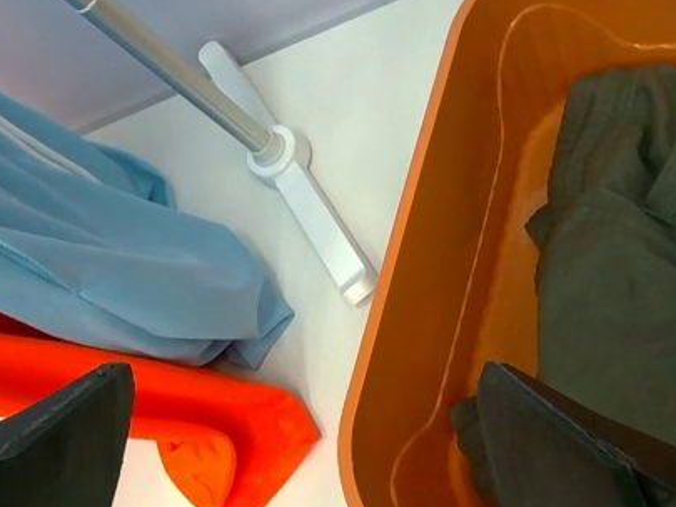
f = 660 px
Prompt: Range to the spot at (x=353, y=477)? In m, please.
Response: Somewhere near 0.326 metres.

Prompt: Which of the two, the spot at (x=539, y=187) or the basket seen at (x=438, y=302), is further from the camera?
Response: The spot at (x=539, y=187) is farther.

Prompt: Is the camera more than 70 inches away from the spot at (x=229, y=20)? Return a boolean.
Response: False

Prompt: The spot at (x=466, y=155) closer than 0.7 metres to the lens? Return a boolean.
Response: True

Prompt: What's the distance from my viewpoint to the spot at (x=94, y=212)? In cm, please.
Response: Estimated at 48.5 centimetres.

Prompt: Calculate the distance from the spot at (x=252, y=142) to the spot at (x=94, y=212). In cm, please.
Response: roughly 17.5 centimetres

